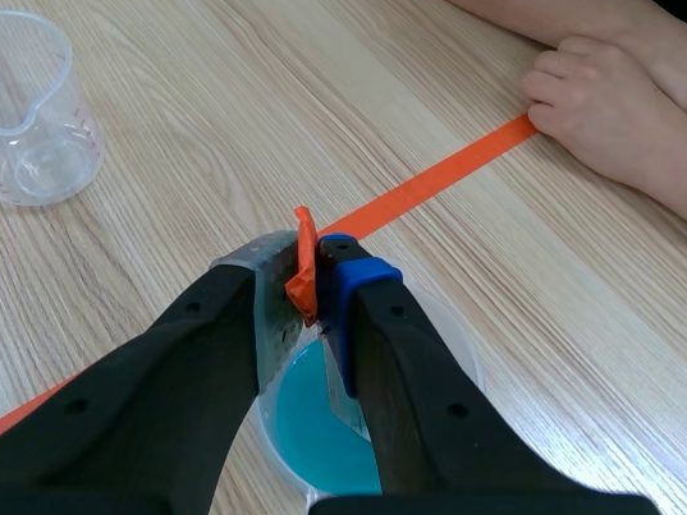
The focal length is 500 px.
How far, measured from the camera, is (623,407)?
285mm

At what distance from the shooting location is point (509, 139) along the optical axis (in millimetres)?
372

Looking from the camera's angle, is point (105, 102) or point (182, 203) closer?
point (182, 203)

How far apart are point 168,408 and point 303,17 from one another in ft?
1.37

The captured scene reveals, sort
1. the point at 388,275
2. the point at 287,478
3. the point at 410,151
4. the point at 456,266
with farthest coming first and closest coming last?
the point at 410,151 > the point at 456,266 > the point at 287,478 > the point at 388,275

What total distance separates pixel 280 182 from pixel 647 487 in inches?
11.14

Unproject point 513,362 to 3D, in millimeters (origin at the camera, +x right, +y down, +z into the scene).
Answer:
(100, 62, 294)

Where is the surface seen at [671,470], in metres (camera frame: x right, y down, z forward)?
(0.180, 0.118, 0.271)

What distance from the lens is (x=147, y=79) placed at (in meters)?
0.38

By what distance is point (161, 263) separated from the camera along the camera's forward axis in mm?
313

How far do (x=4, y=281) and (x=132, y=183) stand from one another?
96 millimetres

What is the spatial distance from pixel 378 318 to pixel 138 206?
11.20 inches

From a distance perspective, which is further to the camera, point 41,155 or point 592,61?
point 592,61

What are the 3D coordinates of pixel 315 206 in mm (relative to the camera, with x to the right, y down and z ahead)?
(-19, -34, 337)

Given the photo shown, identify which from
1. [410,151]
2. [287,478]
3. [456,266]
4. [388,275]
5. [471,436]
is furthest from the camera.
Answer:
[410,151]

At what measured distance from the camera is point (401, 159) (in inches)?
14.12

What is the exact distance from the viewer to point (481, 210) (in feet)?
1.12

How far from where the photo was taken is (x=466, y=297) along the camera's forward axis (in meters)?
0.31

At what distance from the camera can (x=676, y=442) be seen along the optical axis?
0.909 ft

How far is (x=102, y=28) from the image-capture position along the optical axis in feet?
1.33

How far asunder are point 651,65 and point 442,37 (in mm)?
165

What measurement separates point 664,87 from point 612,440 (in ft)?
0.79

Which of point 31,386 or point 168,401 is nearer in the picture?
point 168,401
